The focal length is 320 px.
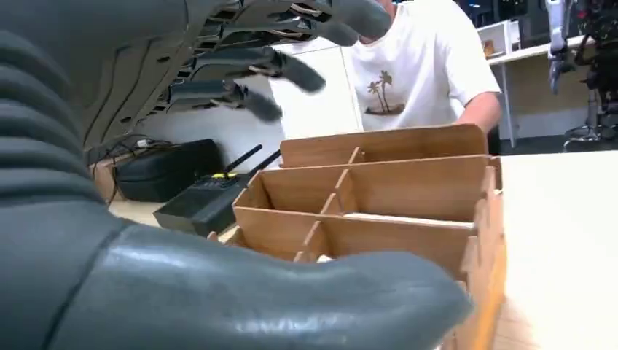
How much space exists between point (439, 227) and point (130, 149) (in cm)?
106.2

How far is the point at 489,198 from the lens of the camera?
6.84 inches

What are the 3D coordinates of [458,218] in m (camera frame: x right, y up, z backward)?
(0.101, -0.028, -0.211)

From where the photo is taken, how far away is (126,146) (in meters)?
1.02

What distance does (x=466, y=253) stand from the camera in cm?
15.0

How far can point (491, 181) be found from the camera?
0.589 ft

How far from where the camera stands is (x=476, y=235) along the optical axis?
0.16 meters

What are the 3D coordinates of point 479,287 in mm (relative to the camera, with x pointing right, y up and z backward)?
(90, -58, -164)

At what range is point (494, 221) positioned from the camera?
18.9 cm

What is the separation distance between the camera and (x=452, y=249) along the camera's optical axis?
16.8 cm

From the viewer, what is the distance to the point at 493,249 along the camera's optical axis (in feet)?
0.61

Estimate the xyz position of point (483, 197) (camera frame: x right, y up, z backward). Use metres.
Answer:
(0.095, -0.011, -0.171)

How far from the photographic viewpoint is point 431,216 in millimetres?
221
